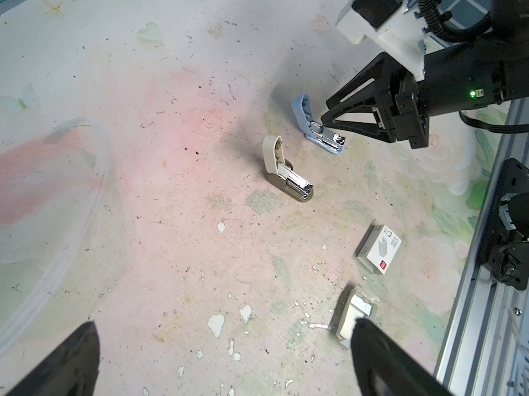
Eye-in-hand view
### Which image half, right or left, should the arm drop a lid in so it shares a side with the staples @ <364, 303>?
Right

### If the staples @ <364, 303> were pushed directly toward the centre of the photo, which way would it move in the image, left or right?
Left

